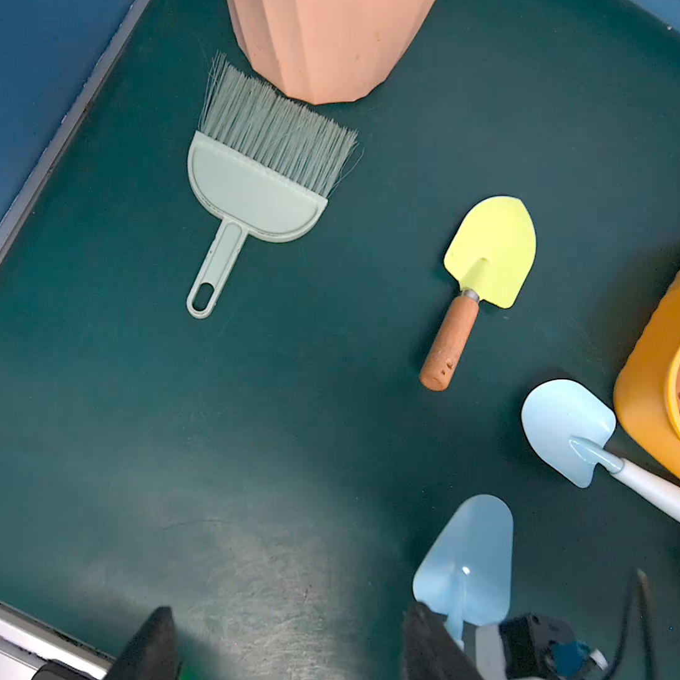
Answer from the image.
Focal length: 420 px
claw tip to the grey-green brush at (262, 168) distance - 32.1 centimetres.
